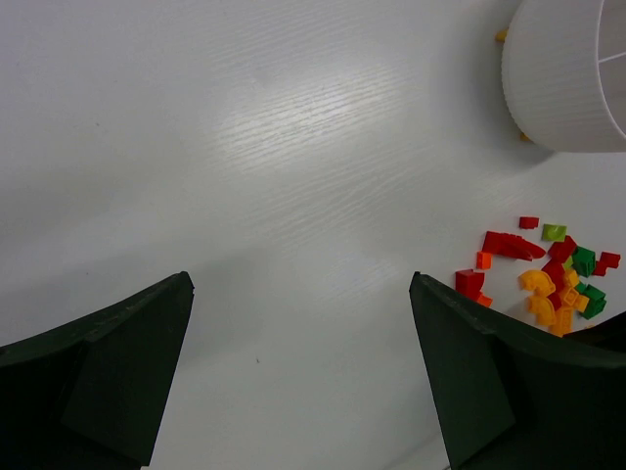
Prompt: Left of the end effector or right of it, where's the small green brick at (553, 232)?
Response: right

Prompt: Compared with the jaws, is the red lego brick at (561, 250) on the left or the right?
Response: right

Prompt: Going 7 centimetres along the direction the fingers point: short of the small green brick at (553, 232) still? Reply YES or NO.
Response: YES

